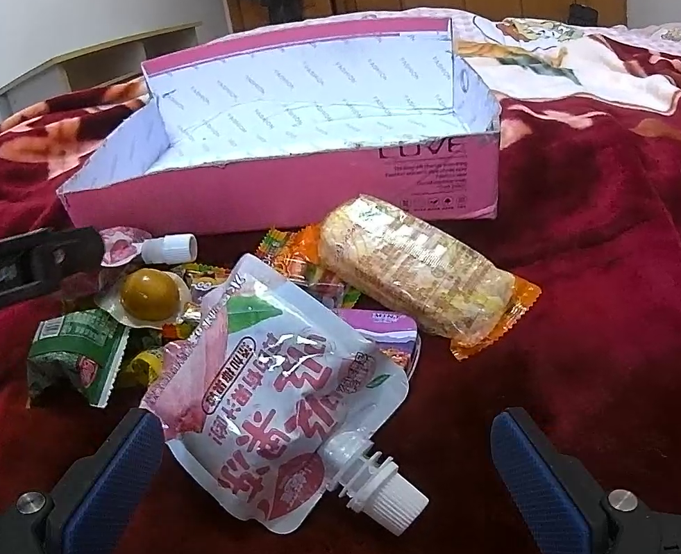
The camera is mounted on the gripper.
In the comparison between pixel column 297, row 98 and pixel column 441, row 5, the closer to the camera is pixel column 297, row 98.
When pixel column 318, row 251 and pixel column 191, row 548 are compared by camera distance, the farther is pixel column 318, row 251.
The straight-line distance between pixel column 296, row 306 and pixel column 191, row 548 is 8.9 cm.
